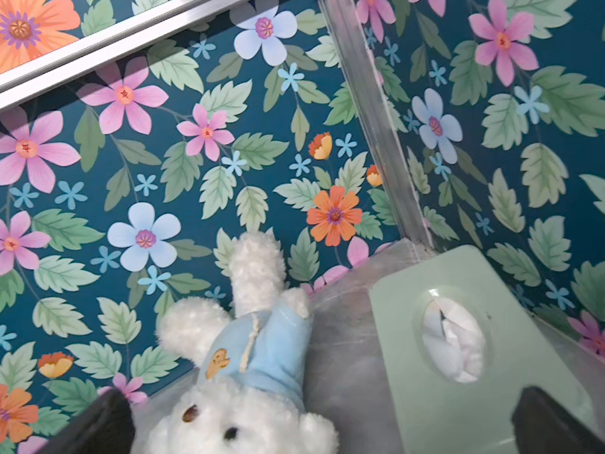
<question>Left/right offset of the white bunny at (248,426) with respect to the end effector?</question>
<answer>4.6 centimetres to the left</answer>
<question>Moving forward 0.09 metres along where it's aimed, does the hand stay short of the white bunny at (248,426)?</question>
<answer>Yes</answer>
